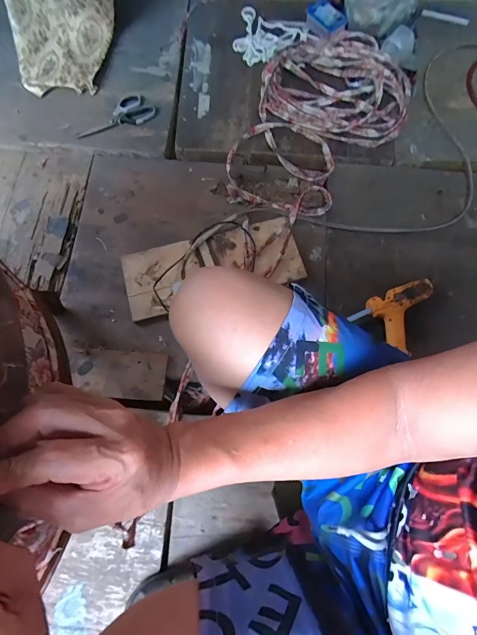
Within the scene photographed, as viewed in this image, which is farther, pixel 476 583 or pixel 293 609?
pixel 293 609

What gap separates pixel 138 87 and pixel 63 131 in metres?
0.248

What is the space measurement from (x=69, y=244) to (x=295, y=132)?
64.0 cm

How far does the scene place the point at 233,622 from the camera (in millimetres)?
310

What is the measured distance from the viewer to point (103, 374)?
747 millimetres

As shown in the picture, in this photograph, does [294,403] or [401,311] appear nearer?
[294,403]

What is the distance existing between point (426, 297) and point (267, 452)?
0.650 meters

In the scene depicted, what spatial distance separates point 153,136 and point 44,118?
0.306m

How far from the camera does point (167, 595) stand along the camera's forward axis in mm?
345

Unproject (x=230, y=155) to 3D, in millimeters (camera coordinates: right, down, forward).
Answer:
(-21, -417, 914)

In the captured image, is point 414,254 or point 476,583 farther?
point 414,254

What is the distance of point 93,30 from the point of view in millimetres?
1012

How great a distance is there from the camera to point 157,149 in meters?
0.944

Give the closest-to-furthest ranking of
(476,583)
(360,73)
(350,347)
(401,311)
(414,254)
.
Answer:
(476,583) < (350,347) < (401,311) < (414,254) < (360,73)

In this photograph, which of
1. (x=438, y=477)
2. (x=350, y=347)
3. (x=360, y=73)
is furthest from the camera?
(x=360, y=73)

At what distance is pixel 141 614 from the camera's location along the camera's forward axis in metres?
0.326

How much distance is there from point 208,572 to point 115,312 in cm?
57.1

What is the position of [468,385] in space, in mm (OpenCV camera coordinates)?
(167, 50, 259)

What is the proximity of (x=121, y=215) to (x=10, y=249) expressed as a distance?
284mm

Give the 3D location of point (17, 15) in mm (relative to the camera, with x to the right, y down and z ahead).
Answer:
(-586, -804, 944)

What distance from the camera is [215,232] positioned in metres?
0.856

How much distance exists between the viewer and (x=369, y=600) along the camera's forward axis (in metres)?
0.331

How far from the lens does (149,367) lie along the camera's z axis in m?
0.755
